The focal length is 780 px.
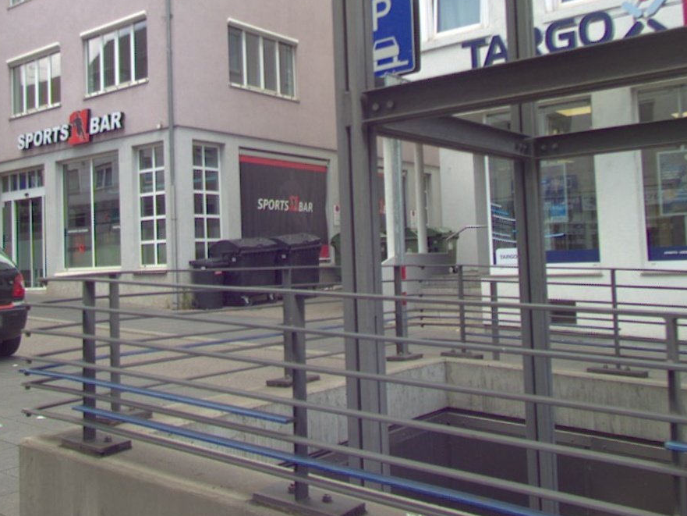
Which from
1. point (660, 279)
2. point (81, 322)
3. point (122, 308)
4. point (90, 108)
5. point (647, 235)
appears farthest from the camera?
point (90, 108)

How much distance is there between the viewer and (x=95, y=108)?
1792cm

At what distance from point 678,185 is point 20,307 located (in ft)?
28.8

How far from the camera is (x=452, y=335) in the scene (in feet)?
39.5

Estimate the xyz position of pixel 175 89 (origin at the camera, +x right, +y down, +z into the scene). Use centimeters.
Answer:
(-364, -355, 1643)

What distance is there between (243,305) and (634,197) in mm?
8681

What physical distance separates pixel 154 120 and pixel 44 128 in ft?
13.6

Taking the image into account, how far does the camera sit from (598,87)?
11.6m

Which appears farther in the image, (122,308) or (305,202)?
(305,202)

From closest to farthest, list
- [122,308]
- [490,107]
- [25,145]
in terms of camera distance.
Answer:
[490,107] → [122,308] → [25,145]

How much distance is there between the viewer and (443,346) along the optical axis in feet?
37.2

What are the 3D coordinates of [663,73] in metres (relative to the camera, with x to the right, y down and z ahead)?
(4.24, -2.42, 11.03)

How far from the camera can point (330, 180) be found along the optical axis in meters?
21.3

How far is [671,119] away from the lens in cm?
398

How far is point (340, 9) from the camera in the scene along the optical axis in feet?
9.69

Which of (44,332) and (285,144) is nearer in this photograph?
(44,332)

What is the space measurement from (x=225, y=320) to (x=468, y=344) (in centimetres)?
480

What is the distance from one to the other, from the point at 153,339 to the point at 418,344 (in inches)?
155

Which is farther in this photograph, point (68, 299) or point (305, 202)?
point (305, 202)

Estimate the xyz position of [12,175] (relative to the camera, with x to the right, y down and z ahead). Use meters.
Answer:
(-9.24, -2.22, 20.65)

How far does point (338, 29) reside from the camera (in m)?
2.92

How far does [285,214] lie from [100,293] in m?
4.99

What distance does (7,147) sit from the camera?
65.6 feet
